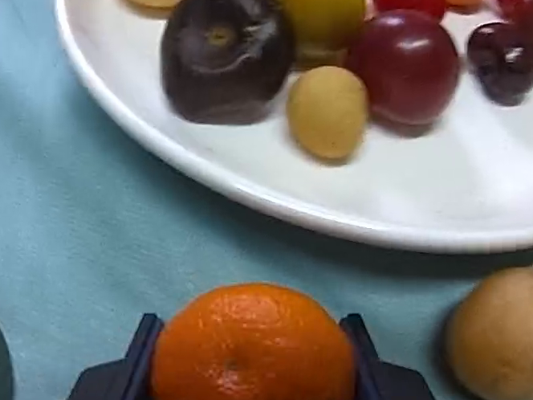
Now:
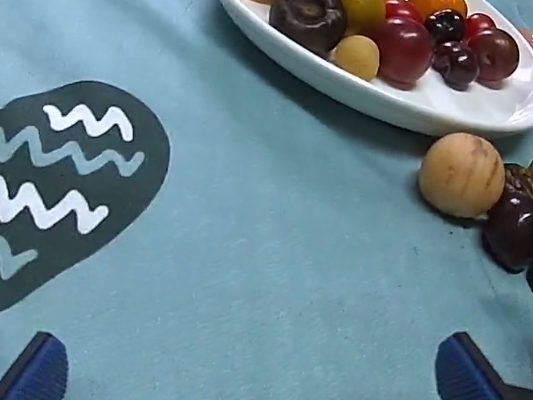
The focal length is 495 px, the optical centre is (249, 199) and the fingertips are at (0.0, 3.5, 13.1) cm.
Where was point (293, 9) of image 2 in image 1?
[192, 41]
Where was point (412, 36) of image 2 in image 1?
[422, 45]
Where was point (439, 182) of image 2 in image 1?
[485, 378]
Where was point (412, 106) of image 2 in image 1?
[431, 220]
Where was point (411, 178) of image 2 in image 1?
[432, 334]
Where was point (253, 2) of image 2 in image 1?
[151, 21]
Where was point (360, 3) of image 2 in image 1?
[314, 1]
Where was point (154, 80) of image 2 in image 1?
out of view
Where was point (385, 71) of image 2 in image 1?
[383, 113]
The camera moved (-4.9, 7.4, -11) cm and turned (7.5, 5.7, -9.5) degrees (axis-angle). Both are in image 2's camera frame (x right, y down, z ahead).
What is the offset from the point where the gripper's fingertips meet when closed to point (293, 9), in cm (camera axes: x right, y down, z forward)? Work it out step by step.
Match in image 1: (192, 41)
Lens distortion: noticeable, but triangulation still works here
Without the rotation = (192, 41) rotated by (-7.5, -5.7, 9.5) degrees = (166, 97)
Parallax in x = 166 - 293 = -127 px
Pixels from centre = 166 - 249 = -83 px
Depth = (focal length * move right - pixels from centre * move ahead) / parallax = (495 * (-4.9) - (-83) * (-11)) / (-127) = (-2425.5 - 913) / (-127) = -3338.5 / (-127) = 26.3 cm
Right of the camera ~ 2.5 cm
Down from the camera ~ -10.7 cm
From the fingertips = (right, down, depth) - fingertips = (2.5, -10.7, 26.3) - (0.0, 3.5, 13.1) = (2.5, -14.2, 13.2) cm
Would closing now pinch that exact spot? no
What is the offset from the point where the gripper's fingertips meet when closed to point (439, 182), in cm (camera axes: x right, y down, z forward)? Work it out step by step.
Match in image 1: (485, 378)
Lens distortion: noticeable, but triangulation still works here
Without the rotation = (485, 378) rotated by (-7.5, -5.7, 9.5) degrees = (401, 481)
Parallax in y = 481 - 182 = 299 px
Pixels from centre = 481 - 199 = 282 px
Depth = (focal length * move down - pixels from centre * move ahead) / parallax = (495 * 7.4 - 282 * (-11)) / 299 = (3663 - (-3102)) / 299 = 6765 / 299 = 22.6 cm
Right of the camera ~ 9.2 cm
Down from the camera ~ -0.8 cm
From the fingertips = (right, down, depth) - fingertips = (9.2, -0.8, 22.6) - (0.0, 3.5, 13.1) = (9.2, -4.3, 9.5) cm
Would closing now pinch that exact spot? no
